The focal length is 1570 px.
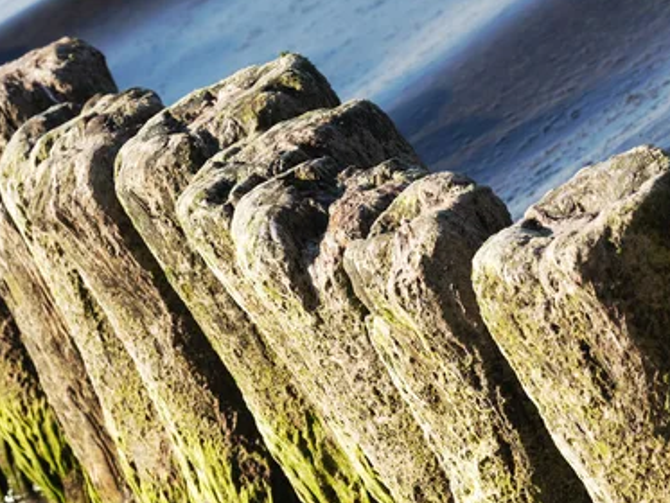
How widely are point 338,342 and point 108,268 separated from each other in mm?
1138

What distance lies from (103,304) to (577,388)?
2.06m

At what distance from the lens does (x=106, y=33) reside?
43.8ft

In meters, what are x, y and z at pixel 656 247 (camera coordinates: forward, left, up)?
(3.05, -0.62, 0.01)

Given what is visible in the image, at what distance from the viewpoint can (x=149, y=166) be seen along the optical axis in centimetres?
431

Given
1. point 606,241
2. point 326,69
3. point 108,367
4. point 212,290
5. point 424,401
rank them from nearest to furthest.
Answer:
point 606,241 → point 424,401 → point 212,290 → point 108,367 → point 326,69

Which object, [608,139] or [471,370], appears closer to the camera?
[471,370]

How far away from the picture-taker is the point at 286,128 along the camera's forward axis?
426 cm

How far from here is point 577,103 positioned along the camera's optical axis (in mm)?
8164

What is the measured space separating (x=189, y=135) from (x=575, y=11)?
5.24 metres

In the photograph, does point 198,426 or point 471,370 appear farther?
point 198,426

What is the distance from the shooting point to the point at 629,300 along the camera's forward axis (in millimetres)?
3072

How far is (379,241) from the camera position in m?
3.49

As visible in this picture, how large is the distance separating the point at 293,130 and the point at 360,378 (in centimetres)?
72

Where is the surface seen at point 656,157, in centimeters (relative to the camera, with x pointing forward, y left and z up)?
(325, -66, 19)

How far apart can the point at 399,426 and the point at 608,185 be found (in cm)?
98

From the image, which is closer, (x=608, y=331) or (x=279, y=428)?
(x=608, y=331)

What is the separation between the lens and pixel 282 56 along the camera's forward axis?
4.84 metres

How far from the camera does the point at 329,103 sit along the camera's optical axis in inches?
187

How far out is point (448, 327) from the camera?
344 centimetres

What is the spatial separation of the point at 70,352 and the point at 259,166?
1.78 meters

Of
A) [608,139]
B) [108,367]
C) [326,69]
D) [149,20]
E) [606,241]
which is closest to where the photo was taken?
[606,241]

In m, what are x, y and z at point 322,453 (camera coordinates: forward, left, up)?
(4.52, 0.04, -0.58)
